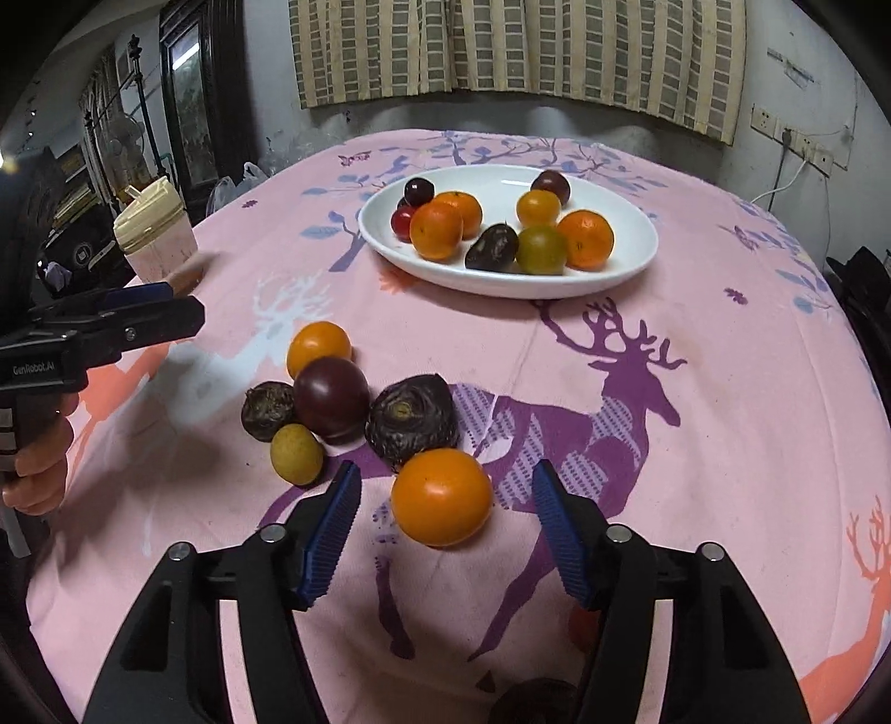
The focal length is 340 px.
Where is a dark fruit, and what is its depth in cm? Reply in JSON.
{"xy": [332, 395], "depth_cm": 14.2}
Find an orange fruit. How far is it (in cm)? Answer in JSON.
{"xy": [440, 496], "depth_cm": 10.9}
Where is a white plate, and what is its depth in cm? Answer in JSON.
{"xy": [496, 187], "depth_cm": 33.0}
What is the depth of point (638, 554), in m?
0.07
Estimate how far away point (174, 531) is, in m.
0.12
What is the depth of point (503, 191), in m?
0.33
